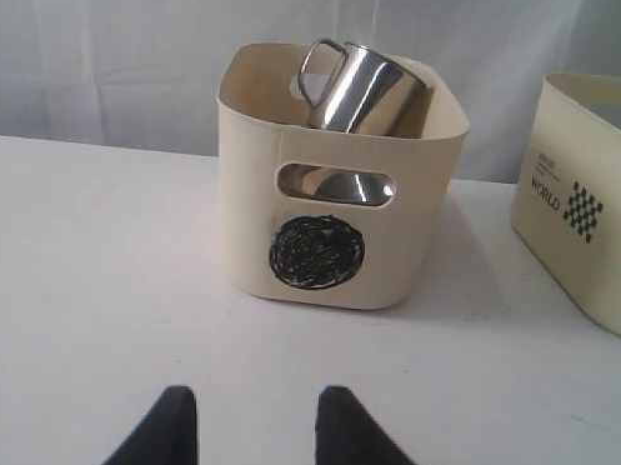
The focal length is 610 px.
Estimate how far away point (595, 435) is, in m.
0.381
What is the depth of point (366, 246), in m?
0.434
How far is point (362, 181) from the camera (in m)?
0.427
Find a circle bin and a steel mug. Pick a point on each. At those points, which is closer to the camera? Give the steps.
Circle bin: at (296, 249), depth ≈ 43.7 cm
Steel mug: at (366, 96), depth ≈ 52.9 cm
Comparison: 43.7 < 52.9
Closer: circle bin
